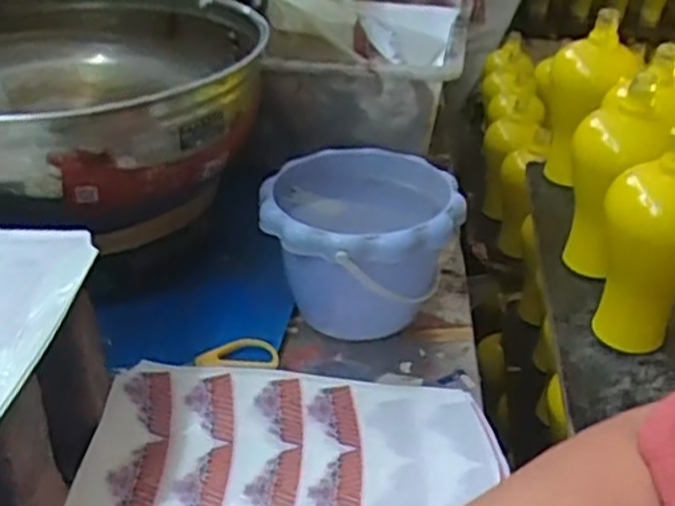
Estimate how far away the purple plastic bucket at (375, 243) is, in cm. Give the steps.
Edge pixels: (258, 217), (466, 217)
Actual span ≈ 16.9 cm
Span in the image = 466 - 258 = 208 px
Focal length ≈ 780 px
Depth = focal length · actual span / span in the image = 780 · 16.9 / 208 = 63.4 cm
